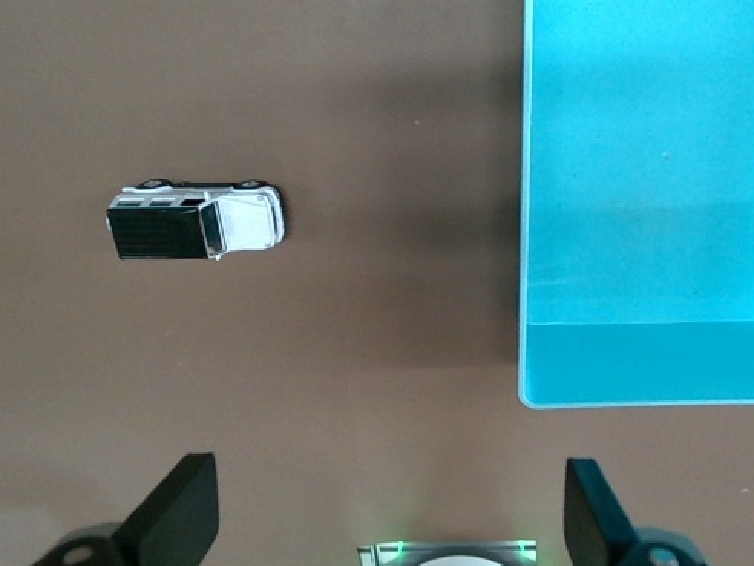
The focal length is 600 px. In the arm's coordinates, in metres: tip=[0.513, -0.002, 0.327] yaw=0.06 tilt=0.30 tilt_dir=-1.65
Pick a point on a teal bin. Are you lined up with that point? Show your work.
Teal bin: at (724, 55)
Going straight down, the gripper lands at: (434, 167)
Offset right in the image ≈ 0.209 m
Offset up in the image ≈ 0.082 m
Image right, in the arm's axes = (cos(yaw), sin(yaw)) = (cos(0.06), sin(0.06)) = (0.998, 0.060)
Image up, in the arm's axes = (-sin(yaw), cos(yaw)) = (-0.060, 0.998)
Move = offset right × image right + offset up × image up = 0.209 × (0.998, 0.060) + 0.082 × (-0.060, 0.998) = (0.204, 0.094) m
New position = tip + move = (0.513, -0.002) + (0.204, 0.094) = (0.717, 0.092) m
Distance to move = √(0.204² + 0.094²) = 0.225 m
Lined up (within 0.02 m)? 0.225 ≥ 0.02, so no
